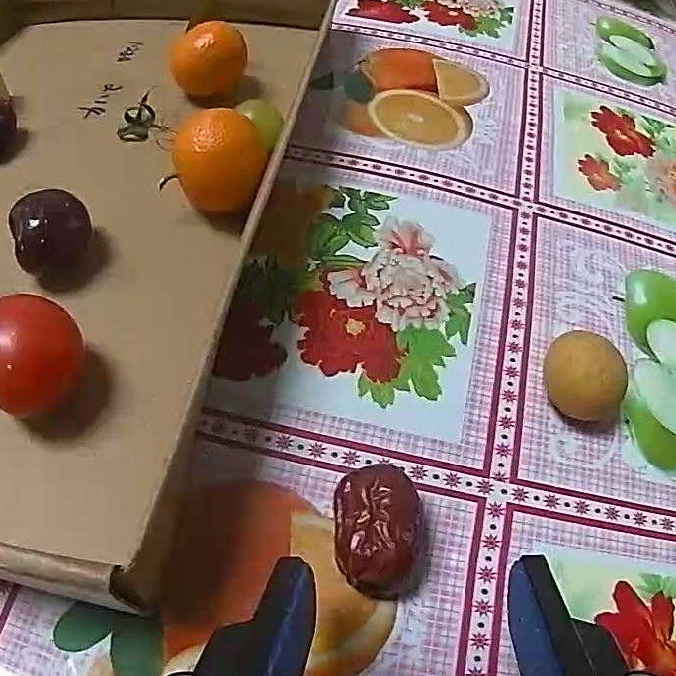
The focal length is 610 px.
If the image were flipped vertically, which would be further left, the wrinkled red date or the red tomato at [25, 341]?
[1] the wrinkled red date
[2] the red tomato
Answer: [2] the red tomato
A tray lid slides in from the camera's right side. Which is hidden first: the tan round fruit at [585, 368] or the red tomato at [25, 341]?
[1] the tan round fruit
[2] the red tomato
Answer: [1] the tan round fruit
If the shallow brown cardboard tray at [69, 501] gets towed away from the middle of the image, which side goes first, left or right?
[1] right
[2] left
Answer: [2] left
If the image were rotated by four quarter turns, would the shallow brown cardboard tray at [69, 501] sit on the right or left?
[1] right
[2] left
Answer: [2] left
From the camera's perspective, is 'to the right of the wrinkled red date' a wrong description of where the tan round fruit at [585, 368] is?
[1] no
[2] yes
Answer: [1] no
